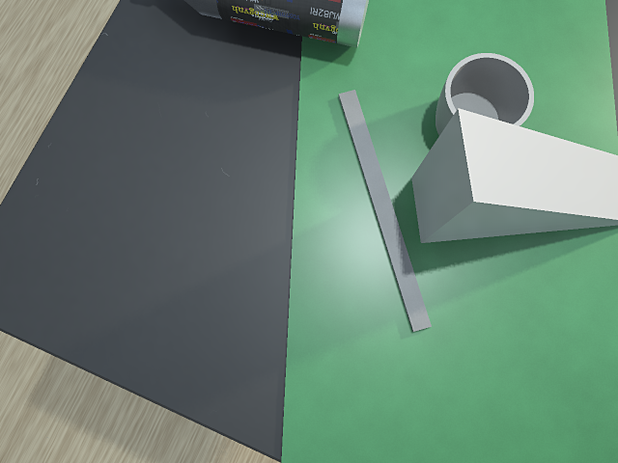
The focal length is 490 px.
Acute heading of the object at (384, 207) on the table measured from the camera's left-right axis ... 74 degrees
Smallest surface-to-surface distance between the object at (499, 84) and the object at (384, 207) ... 1.9in
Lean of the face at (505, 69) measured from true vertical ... 2 degrees
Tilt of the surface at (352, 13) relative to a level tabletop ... 53 degrees
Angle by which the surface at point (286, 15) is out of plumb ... 16 degrees
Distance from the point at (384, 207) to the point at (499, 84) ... 4.6in
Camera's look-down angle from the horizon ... 78 degrees
